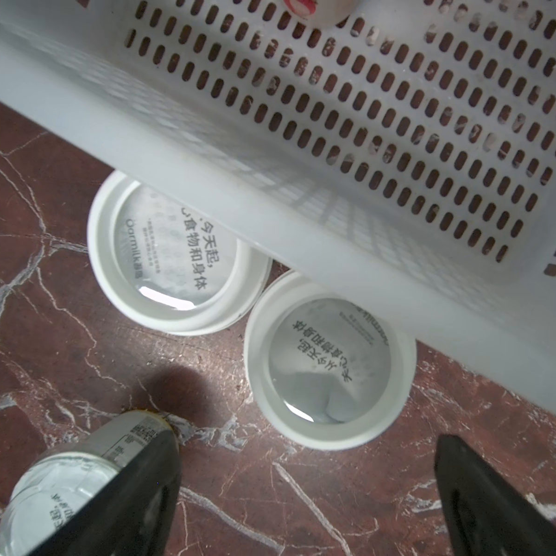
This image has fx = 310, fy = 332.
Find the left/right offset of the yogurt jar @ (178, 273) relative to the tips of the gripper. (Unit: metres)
left 0.054 metres
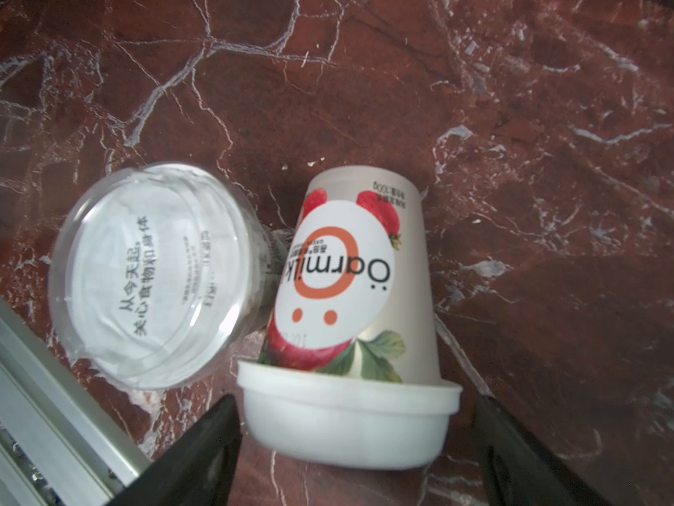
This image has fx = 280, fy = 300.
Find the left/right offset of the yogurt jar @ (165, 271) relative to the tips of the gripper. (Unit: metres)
left 0.066 metres
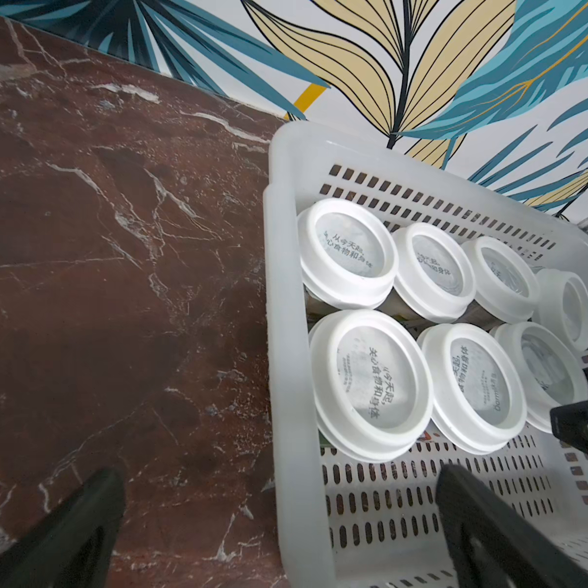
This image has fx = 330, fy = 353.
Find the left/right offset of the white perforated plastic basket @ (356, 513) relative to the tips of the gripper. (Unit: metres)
right 0.049 metres
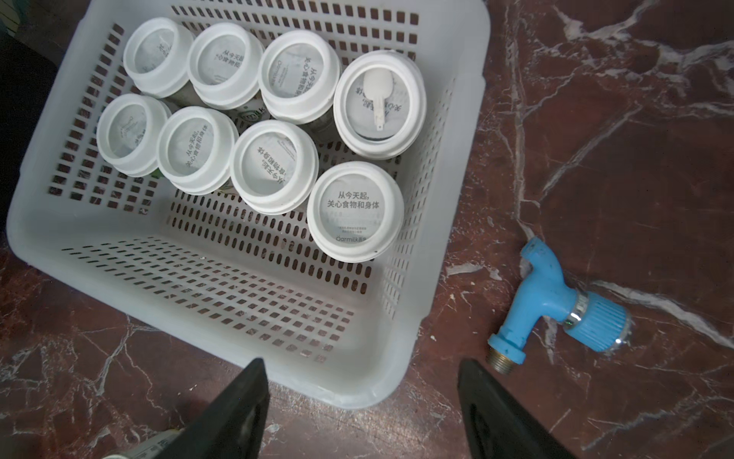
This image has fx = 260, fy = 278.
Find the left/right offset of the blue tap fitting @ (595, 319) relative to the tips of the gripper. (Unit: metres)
right 0.173 metres
